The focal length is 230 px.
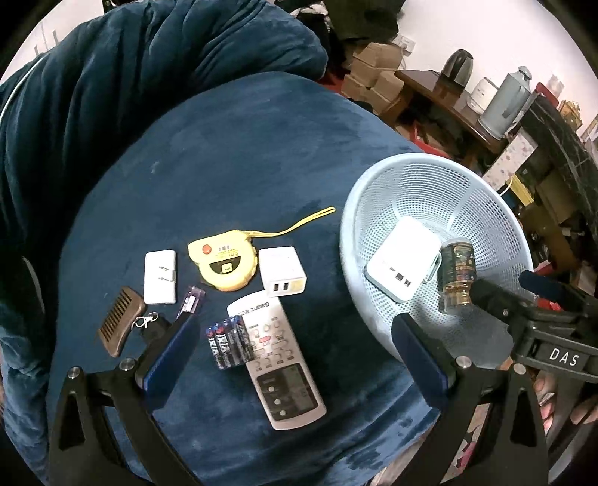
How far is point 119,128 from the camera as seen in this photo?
29.2 cm

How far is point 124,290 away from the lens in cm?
23.8

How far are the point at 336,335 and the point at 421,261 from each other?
12.4 centimetres

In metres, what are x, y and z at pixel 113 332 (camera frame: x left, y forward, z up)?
(0.237, 0.212, -0.106)

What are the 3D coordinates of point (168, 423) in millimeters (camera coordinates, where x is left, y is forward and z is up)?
(146, 175, -197)

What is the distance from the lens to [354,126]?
1.167 ft

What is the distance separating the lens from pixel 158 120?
0.38m

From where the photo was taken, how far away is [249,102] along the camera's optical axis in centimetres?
38.9

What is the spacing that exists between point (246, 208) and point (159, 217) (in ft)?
0.42

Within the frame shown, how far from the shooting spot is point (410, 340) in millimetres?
87

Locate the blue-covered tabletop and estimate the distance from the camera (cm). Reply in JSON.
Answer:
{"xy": [232, 157], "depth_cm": 32.6}

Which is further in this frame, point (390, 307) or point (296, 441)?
point (390, 307)

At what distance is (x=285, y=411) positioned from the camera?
182mm

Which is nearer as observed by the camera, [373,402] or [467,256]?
[373,402]

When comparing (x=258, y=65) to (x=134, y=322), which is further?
(x=258, y=65)

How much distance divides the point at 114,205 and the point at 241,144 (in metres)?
0.24

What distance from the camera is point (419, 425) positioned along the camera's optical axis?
0.19 metres

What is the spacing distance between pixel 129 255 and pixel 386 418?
0.37m
